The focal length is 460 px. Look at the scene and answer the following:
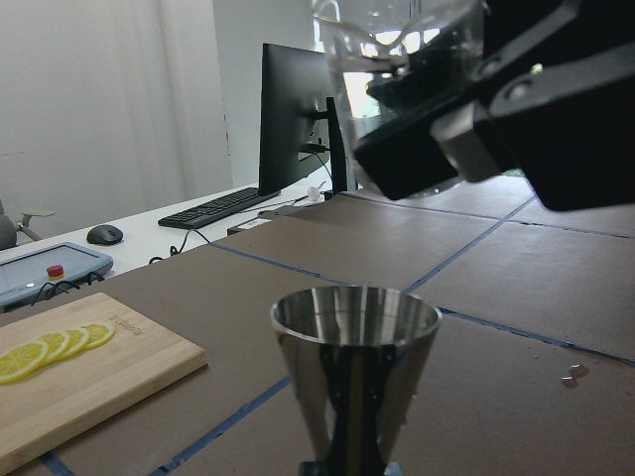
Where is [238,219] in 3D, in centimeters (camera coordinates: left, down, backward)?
(23.3, -6.1, -135.2)

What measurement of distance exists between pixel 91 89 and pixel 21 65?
0.349 metres

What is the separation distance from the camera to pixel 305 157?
120.1 centimetres

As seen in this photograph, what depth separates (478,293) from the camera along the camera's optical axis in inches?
23.68

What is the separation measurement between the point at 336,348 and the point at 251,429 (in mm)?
247

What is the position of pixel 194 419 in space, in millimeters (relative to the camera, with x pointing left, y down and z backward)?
(107, 155, -399)

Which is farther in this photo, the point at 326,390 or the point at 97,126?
the point at 97,126

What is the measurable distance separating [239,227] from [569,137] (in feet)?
3.244

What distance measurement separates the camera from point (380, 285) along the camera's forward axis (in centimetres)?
63.9

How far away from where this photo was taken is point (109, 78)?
2560 mm

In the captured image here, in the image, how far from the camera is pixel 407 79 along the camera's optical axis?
0.125m

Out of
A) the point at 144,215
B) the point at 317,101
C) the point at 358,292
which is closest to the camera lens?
the point at 358,292

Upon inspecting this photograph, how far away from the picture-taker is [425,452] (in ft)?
1.156

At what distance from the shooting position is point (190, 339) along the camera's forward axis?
52.6cm

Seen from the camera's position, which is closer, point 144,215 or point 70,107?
point 144,215

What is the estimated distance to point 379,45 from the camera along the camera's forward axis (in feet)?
0.417

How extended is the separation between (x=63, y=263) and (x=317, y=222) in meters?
0.561

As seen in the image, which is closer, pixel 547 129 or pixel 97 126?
pixel 547 129

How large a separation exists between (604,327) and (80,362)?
0.555 m

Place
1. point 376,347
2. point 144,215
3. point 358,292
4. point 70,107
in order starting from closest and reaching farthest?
point 376,347, point 358,292, point 144,215, point 70,107

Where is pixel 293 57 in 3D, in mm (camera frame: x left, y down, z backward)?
(55, -409, -1027)

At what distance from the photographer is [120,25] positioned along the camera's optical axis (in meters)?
2.534

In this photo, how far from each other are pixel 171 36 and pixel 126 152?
723 mm
